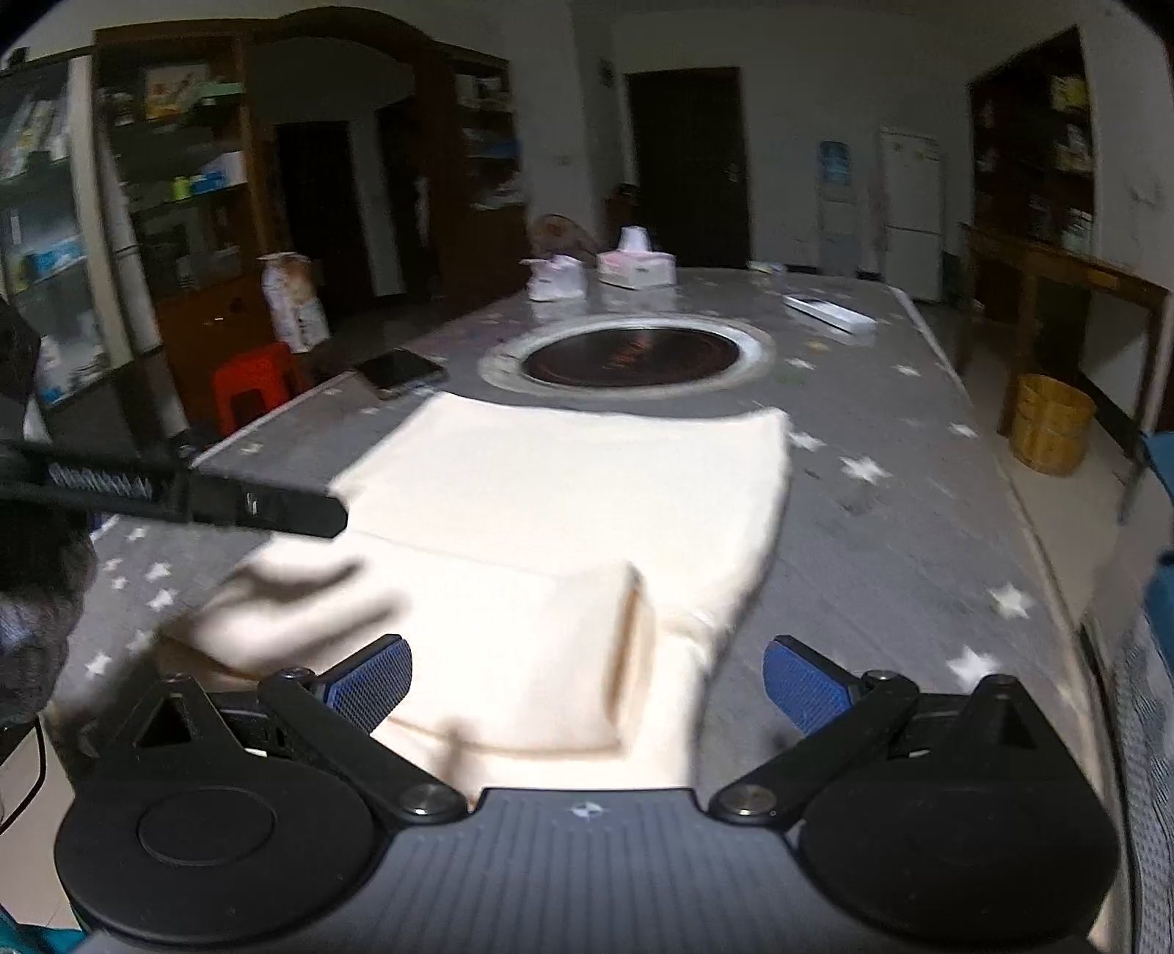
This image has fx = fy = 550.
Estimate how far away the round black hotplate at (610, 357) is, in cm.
59.8
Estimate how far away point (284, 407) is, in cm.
55.9
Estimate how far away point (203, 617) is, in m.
0.245
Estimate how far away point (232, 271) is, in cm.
191.9
